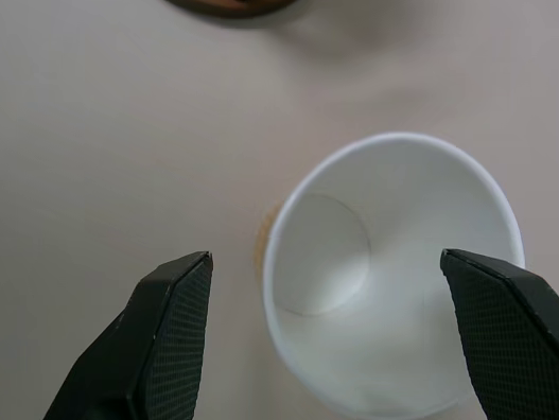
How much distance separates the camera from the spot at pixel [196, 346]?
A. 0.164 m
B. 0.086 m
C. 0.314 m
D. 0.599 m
B.

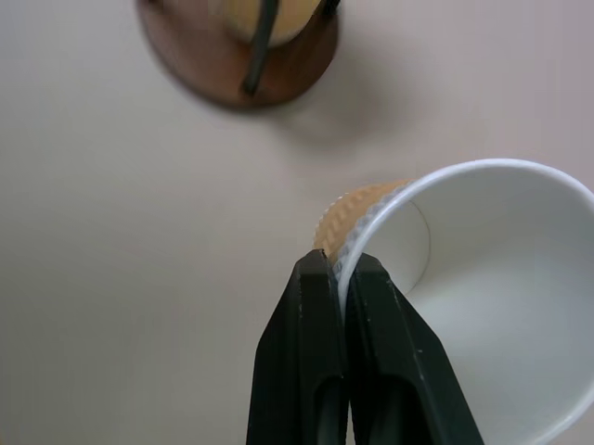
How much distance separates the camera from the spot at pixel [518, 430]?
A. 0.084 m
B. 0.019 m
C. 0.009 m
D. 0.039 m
A.

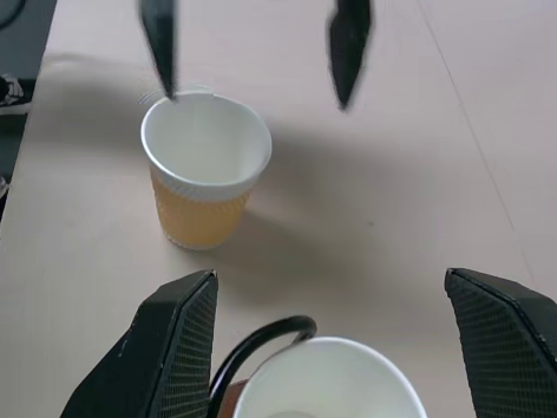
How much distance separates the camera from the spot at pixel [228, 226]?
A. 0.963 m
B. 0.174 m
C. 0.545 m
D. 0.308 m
D.

